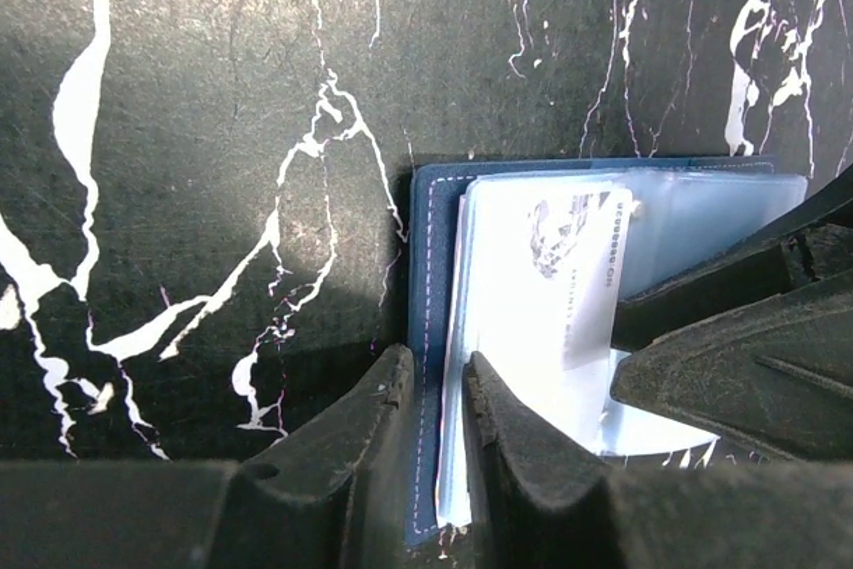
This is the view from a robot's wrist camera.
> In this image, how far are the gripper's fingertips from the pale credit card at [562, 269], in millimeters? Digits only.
43
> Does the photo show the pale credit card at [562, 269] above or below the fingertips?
above
